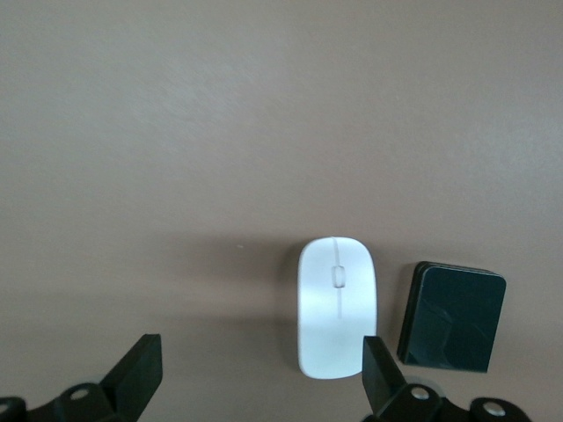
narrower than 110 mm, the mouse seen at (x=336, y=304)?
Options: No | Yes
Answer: Yes
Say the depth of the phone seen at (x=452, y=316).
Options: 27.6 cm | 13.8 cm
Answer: 27.6 cm
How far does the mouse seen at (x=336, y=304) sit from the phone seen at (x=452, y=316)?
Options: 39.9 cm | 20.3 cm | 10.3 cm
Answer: 10.3 cm
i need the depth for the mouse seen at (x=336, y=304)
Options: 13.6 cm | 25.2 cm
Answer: 25.2 cm
